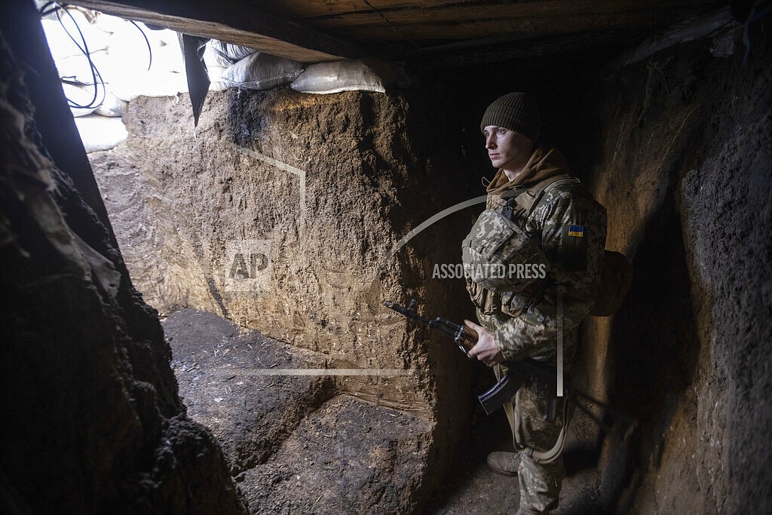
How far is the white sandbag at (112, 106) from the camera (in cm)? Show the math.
Edges: (96, 106), (122, 115)
Actual size ≈ 18.9 cm
Size in pixels = √((122 − 96)² + (115 − 106)²) = 28 px
Focal length ≈ 380 px
Distance from the camera = focal length × actual size ÷ size in pixels = 380 × 18.9 ÷ 28 = 256.5 cm
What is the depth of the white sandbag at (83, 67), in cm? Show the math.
Edges: (58, 71), (107, 63)
Actual size ≈ 32.2 cm
Size in pixels = √((107 − 58)² + (71 − 63)²) = 50 px
Distance from the camera = focal length × actual size ÷ size in pixels = 380 × 32.2 ÷ 50 = 244.7 cm
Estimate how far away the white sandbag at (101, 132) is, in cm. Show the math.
Edges: (79, 134), (127, 134)
Actual size ≈ 34.2 cm
Size in pixels = 127 − 79 = 48 px
Distance from the camera = focal length × actual size ÷ size in pixels = 380 × 34.2 ÷ 48 = 270.8 cm
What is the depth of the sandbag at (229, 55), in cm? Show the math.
Edges: (204, 45), (256, 51)
Actual size ≈ 27.5 cm
Size in pixels = √((256 − 204)² + (51 − 45)²) = 52 px
Distance from the camera = focal length × actual size ÷ size in pixels = 380 × 27.5 ÷ 52 = 201.0 cm
